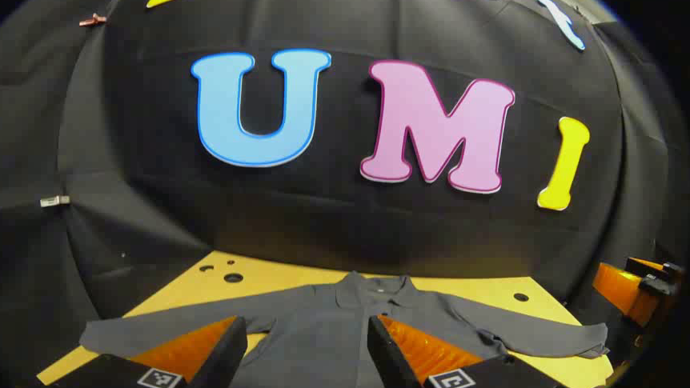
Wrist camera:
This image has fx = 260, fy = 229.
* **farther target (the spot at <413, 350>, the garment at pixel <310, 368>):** garment at pixel <310, 368>
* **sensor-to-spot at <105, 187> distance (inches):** 20
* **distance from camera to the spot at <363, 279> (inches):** 25
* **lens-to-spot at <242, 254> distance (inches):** 28
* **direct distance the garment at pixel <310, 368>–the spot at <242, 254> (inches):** 19
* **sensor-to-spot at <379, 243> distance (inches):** 26
